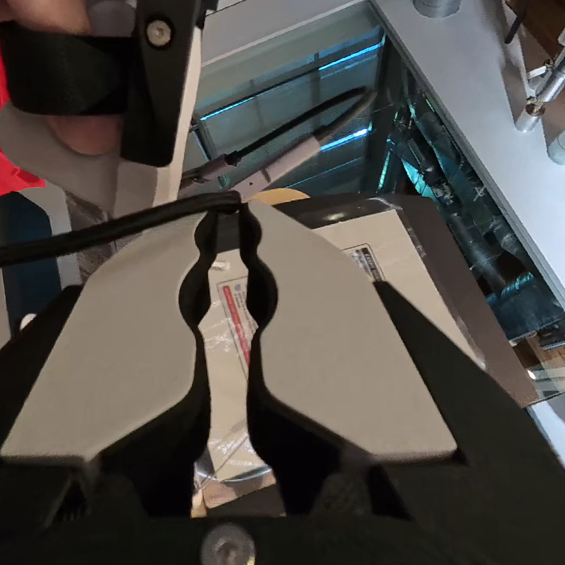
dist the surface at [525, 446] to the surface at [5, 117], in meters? about 0.151 meters
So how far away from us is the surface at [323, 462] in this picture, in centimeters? about 7.1 centimeters
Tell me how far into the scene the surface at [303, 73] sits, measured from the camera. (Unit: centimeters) about 444.3 centimeters
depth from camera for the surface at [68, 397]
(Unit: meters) about 0.071 meters
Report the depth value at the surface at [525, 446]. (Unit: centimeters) about 7.2 centimeters
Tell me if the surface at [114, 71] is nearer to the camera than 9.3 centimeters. no
